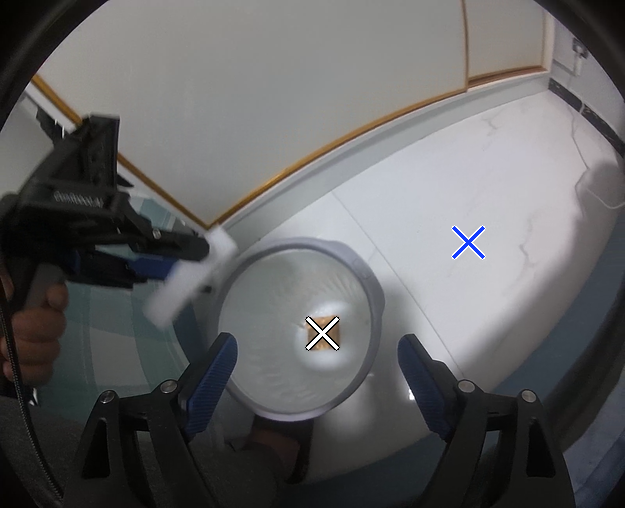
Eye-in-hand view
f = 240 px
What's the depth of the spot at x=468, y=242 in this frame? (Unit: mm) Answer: Depth: 428 mm.
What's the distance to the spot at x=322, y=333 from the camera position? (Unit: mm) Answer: About 445 mm from the camera.
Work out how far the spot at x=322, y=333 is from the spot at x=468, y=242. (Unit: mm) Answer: Straight line: 351 mm.
